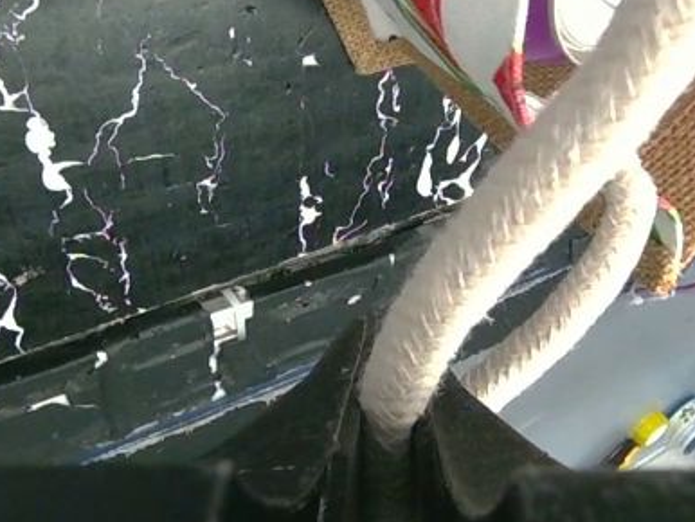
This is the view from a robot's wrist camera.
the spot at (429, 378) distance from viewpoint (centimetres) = 9.1
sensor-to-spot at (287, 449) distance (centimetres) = 8.1
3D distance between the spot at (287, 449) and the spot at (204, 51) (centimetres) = 18.8
